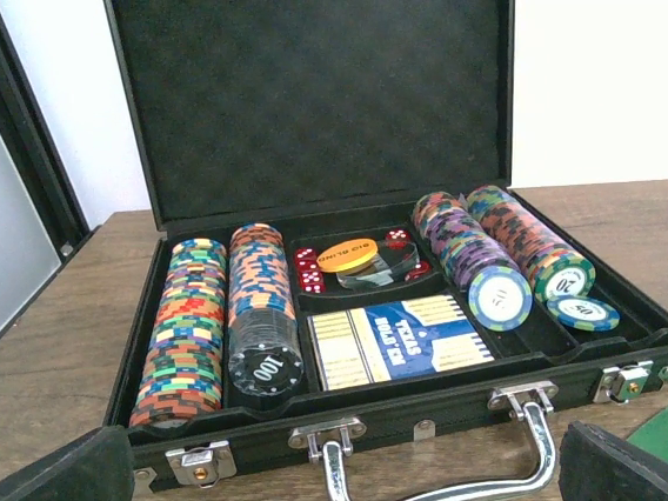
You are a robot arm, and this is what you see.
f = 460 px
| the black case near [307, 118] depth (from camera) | 35.8 centimeters |
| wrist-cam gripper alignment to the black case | left: 2.8 centimeters, up: 4.0 centimeters |
